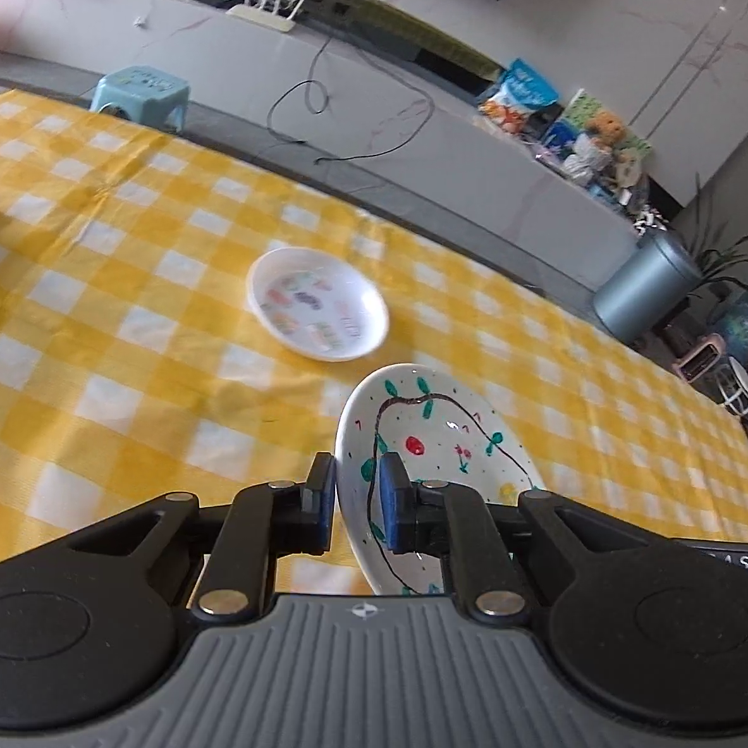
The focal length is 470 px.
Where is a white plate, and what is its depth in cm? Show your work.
Pixel: (318, 304)
Endpoints: (249, 272), (384, 339)
Span in the image = √((384 − 249)² + (339 − 272)²) = 151 px
Physical span ≈ 9.8 cm
Distance from the camera = focal length × physical span ÷ span in the image = 470 × 9.8 ÷ 151 = 30.5 cm
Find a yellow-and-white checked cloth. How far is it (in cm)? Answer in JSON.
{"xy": [583, 374], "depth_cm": 43.6}
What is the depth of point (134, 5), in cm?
97.9
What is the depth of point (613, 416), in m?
0.42
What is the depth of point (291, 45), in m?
1.11
